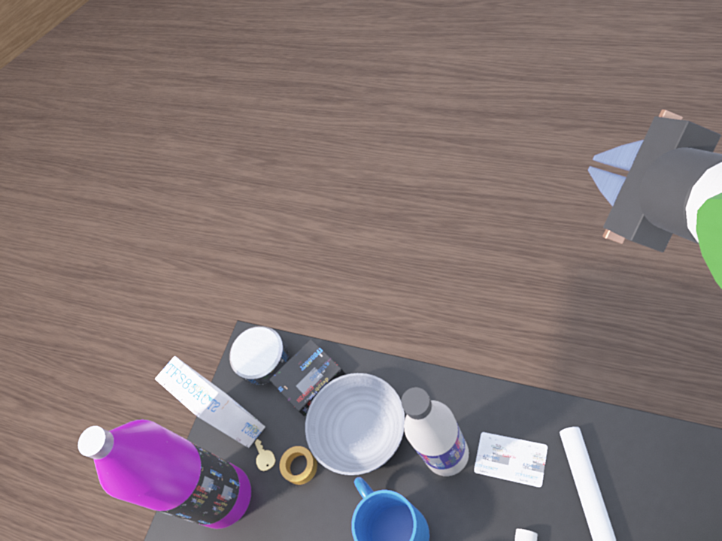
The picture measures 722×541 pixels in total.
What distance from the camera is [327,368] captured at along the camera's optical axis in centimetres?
96.2

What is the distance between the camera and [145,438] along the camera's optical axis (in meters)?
0.722

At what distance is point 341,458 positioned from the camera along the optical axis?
0.909 metres

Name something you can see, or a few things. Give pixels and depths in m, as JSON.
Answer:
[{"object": "mug", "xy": [386, 517], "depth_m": 0.864}]

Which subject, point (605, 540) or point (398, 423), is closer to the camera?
point (605, 540)

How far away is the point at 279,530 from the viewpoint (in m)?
0.895

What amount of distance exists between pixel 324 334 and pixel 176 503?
129.4 centimetres

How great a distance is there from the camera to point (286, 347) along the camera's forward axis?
3.331 feet

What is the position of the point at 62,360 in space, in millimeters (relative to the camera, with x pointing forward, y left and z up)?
(2273, 1027, -309)

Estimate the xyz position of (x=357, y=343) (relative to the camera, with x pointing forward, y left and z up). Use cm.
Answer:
(202.2, 1.0, -22.2)

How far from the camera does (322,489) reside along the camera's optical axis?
0.907 metres

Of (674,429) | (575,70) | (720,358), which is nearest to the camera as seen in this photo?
(674,429)

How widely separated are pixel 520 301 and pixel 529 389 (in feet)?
3.548

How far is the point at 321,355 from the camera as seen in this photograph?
0.975 meters

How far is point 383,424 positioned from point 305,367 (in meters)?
0.143

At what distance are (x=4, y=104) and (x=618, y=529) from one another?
124.85 inches

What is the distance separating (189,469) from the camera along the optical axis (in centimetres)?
77.2

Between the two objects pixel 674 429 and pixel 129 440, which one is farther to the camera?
pixel 674 429
